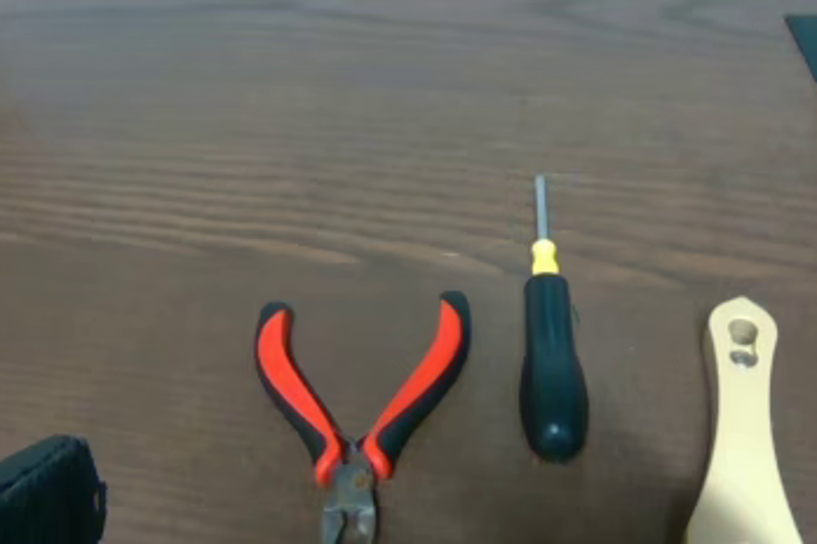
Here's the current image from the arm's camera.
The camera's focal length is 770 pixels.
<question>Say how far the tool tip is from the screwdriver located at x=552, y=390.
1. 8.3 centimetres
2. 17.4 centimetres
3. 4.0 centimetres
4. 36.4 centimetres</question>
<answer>2</answer>
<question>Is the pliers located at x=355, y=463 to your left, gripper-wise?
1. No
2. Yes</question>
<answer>2</answer>
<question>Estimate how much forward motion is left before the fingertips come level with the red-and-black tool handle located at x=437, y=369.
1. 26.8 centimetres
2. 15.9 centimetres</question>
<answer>2</answer>
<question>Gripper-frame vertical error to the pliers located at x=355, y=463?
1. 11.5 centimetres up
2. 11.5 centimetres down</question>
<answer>2</answer>
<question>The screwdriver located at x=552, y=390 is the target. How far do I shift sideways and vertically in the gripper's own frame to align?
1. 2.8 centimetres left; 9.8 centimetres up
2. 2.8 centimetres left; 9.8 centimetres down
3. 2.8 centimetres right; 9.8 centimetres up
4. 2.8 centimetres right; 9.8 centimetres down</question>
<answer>4</answer>
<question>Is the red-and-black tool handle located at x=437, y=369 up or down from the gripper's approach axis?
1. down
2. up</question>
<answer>1</answer>
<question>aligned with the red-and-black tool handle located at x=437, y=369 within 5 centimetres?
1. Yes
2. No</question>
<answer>2</answer>
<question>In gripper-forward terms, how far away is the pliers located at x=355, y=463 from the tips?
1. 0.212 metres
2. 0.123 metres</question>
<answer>2</answer>
